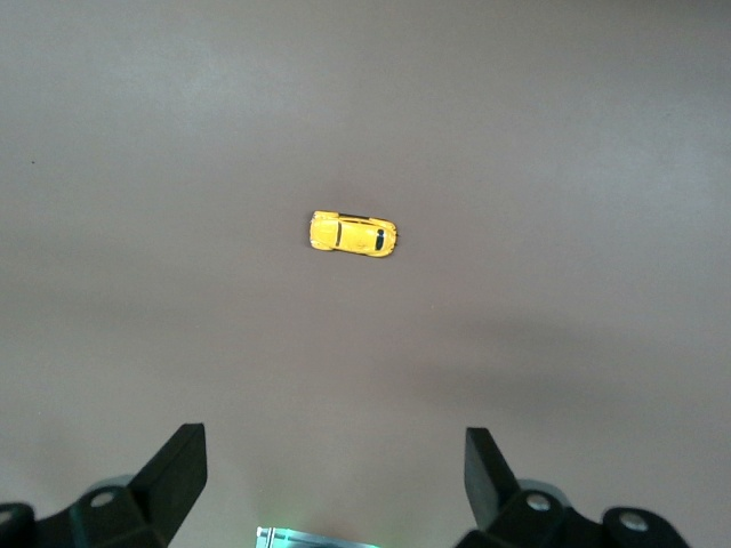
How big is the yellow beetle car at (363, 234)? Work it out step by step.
Physical span ≈ 10.6 cm
Edges: (310, 228), (396, 239)
Span in pixels = √((396 - 310)² + (239 - 228)²) = 87 px
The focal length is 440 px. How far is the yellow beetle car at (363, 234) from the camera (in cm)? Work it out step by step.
Depth = focal length · physical span / span in pixels = 440 · 10.6 / 87 = 53.6 cm
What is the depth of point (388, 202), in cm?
55.3
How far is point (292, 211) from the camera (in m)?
0.559
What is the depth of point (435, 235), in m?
0.560
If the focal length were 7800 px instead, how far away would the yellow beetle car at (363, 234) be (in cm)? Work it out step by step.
Depth = focal length · physical span / span in pixels = 7800 · 10.6 / 87 = 950.3 cm
